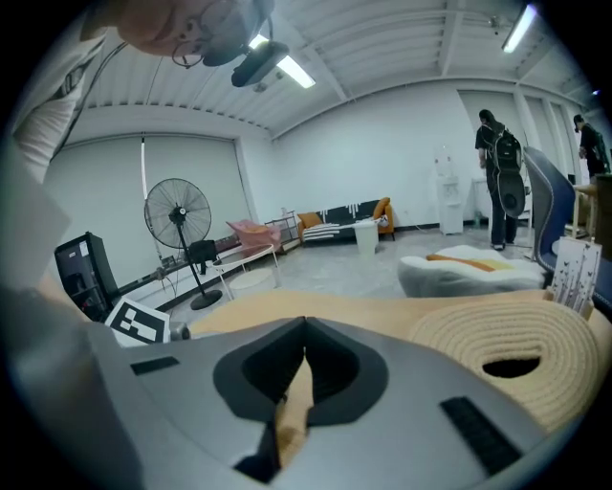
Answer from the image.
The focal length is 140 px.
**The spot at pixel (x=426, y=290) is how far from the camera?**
That's 45.8 centimetres.

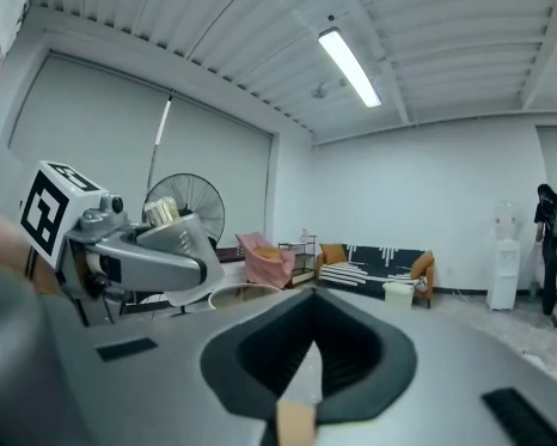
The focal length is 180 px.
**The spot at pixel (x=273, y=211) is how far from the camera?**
That's 298.6 centimetres.

